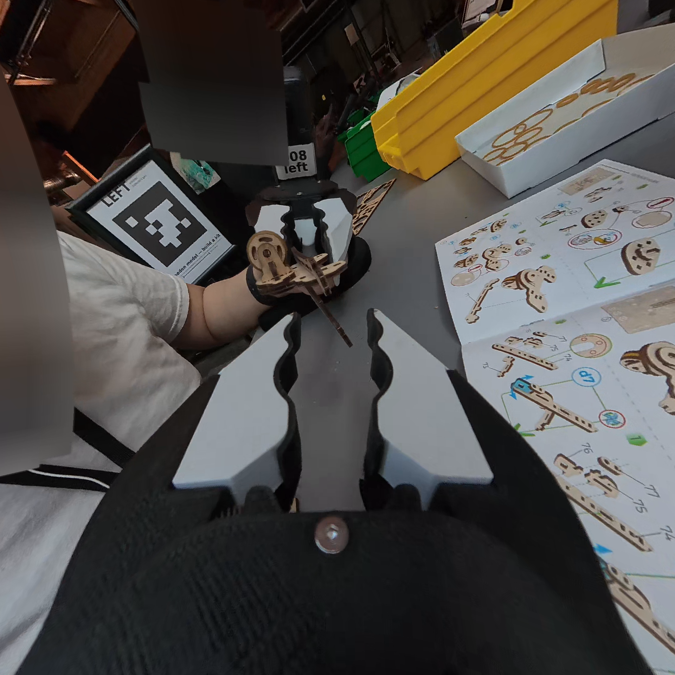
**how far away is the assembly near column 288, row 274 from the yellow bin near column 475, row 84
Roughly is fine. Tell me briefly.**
0.42 m or so.

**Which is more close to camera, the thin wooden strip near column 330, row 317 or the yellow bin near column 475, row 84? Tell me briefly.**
The nearer one is the thin wooden strip.

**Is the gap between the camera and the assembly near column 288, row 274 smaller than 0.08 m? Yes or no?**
no

